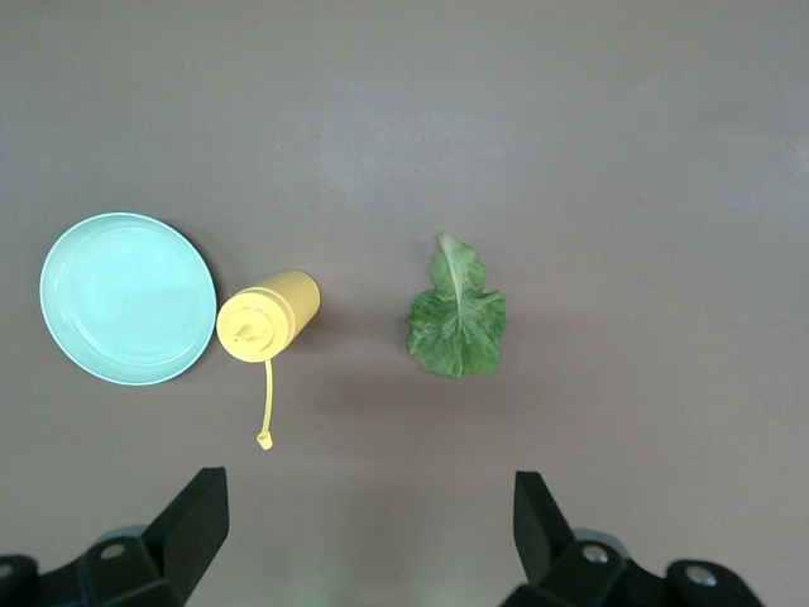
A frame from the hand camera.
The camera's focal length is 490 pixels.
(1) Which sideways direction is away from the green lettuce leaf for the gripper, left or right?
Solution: Left.
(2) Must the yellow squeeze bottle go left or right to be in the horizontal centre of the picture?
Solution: Right.
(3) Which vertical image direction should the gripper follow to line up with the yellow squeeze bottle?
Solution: Up.
